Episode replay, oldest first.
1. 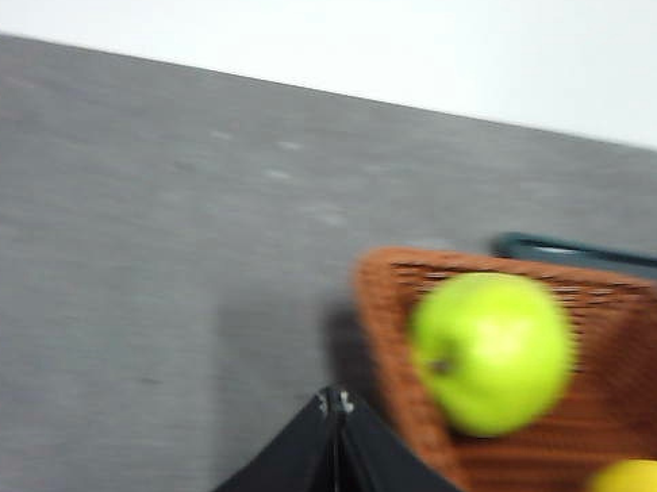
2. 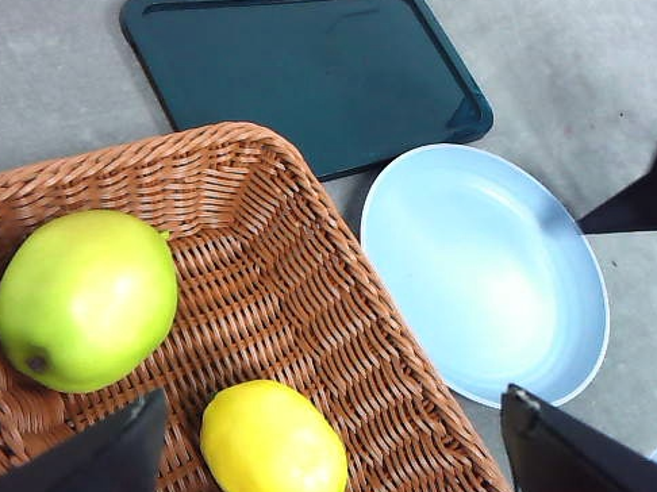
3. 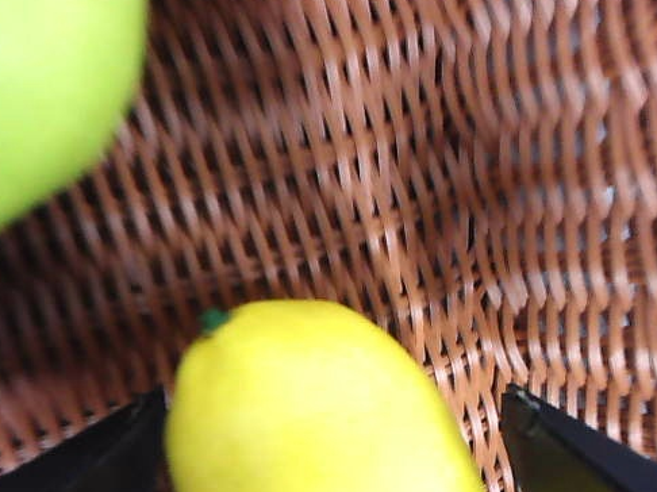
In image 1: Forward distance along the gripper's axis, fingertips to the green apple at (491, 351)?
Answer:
11.0 cm.
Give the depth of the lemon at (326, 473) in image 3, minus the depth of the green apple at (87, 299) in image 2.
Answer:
-14.4 cm.
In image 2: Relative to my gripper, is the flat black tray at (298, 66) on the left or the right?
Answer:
Left.
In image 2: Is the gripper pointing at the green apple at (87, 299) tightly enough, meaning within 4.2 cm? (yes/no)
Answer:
No.
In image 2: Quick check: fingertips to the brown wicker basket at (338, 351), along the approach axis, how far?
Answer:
19.4 cm.
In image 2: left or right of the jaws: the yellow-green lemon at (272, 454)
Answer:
Left.
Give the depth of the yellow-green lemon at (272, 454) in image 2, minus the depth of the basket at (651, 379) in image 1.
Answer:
-6.7 cm.
